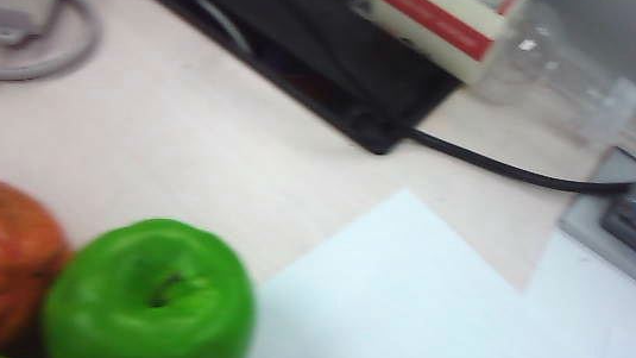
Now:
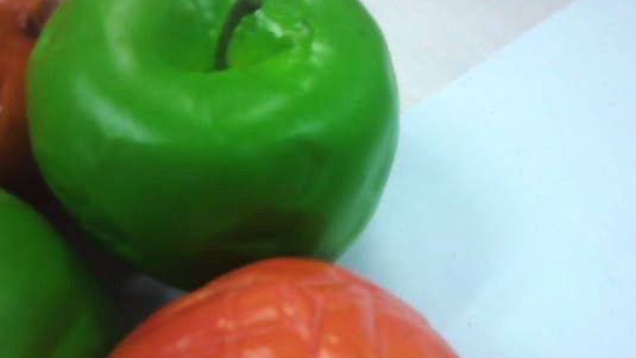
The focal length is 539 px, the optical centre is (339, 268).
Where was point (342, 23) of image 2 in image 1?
[224, 272]
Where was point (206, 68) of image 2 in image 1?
[151, 304]
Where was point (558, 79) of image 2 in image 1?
[365, 252]
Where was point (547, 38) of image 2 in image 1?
[359, 224]
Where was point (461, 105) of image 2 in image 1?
[305, 272]
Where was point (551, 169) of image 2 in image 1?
[360, 313]
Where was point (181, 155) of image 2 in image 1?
[140, 355]
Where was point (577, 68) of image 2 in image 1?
[376, 244]
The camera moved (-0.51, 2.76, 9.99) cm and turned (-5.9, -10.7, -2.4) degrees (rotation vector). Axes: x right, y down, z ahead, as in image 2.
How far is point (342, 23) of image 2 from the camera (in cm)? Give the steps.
Match in image 1: (224, 272)
Lens distortion: small
With the camera's turn undone = (224, 272) rotated by (5.9, 10.7, 2.4) degrees = (327, 214)
Parallax in y = 214 - 23 = 191 px
Pixels from centre = 214 - 268 = -54 px
Depth = (focal length * move down - pixels from centre * move ahead) / parallax = (539 * 2.76 - (-54) * 9.99) / 191 = (1487.64 - (-539.46)) / 191 = 2027.1 / 191 = 10.6 cm
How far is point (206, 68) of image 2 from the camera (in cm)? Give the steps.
Match in image 1: (151, 304)
Lens distortion: small
With the camera's turn undone = (151, 304) rotated by (5.9, 10.7, 2.4) degrees = (258, 242)
Parallax in y = 242 - 68 = 174 px
Pixels from centre = 242 - 268 = -26 px
Depth = (focal length * move down - pixels from centre * move ahead) / parallax = (539 * 2.76 - (-26) * 9.99) / 174 = (1487.64 - (-259.74)) / 174 = 1747.38 / 174 = 10.0 cm
